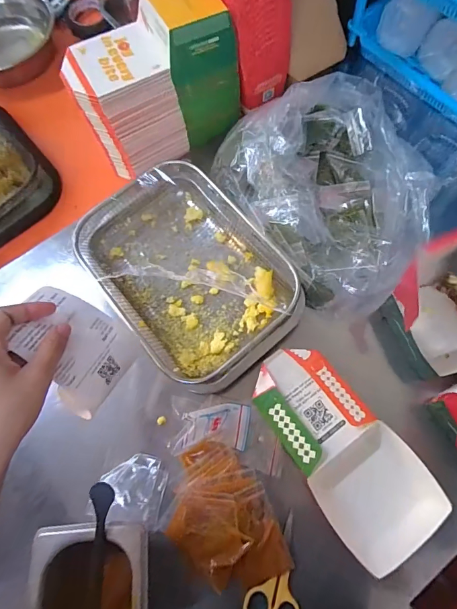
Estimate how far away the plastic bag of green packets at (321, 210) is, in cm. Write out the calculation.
Edge pixels: (249, 112), (392, 293)
Physical size ~ 32.3 cm
Apparent size = sqrt((392 - 249)**2 + (293 - 112)**2) = 231 px
Focal length ~ 380 px
Distance from the camera = focal length * physical size / apparent size = 380 * 32.3 / 231 = 53.1 cm
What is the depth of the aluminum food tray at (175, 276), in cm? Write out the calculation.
Edge pixels: (118, 191), (262, 358)
Physical size ~ 31.1 cm
Apparent size = sqrt((262 - 118)**2 + (358 - 191)**2) = 221 px
Distance from the camera = focal length * physical size / apparent size = 380 * 31.1 / 221 = 53.5 cm
